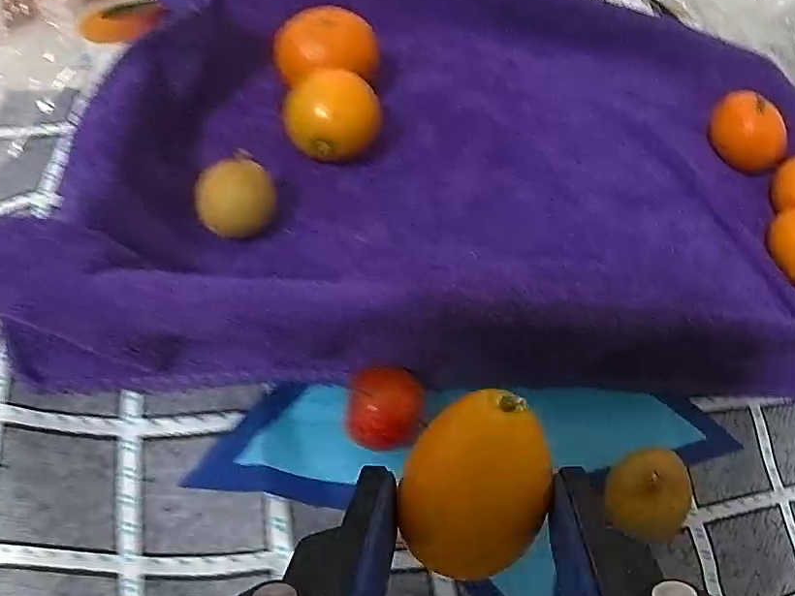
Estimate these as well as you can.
If the robot picked up the purple terry towel @ (542, 217), it would carry it to the small red fruit @ (386, 396) by moving it to the left in the frame.
Pushing the small red fruit @ (386, 396) to the purple terry towel @ (542, 217) moves it, in depth from the camera, farther
Sliding the small red fruit @ (386, 396) over to the purple terry towel @ (542, 217) would move it in the image in this vertical direction: up.
